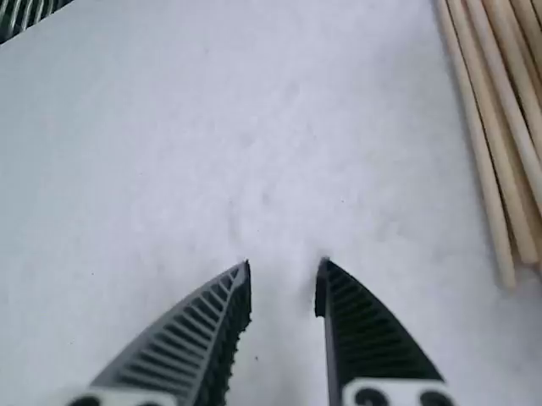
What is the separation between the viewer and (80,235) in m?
0.208

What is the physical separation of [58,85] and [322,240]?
0.697 ft

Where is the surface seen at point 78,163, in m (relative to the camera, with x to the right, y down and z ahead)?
(-0.109, -0.020, 0.229)

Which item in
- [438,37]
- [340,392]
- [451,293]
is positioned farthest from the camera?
[438,37]

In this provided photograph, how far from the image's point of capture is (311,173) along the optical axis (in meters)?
0.177

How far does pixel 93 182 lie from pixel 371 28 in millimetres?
170

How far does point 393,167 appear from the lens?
0.543ft

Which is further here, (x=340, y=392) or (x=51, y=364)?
(x=51, y=364)

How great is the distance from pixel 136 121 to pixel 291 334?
0.488 feet

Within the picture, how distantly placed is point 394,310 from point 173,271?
9.9 centimetres

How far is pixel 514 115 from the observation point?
144mm

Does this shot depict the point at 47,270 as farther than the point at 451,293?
Yes

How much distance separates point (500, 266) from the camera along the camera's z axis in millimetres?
136

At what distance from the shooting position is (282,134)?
190 millimetres

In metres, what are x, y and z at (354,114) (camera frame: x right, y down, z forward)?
(0.043, -0.039, 0.178)

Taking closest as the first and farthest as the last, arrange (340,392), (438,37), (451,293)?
(340,392) < (451,293) < (438,37)

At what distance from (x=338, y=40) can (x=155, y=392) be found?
18.0cm

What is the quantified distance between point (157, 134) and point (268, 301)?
114mm

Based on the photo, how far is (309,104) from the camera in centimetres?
18.9

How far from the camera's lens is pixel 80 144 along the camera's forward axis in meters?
0.234

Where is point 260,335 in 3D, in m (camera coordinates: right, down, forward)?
(-0.001, 0.056, 0.159)

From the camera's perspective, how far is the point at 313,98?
18.9 centimetres

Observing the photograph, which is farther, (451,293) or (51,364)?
(51,364)
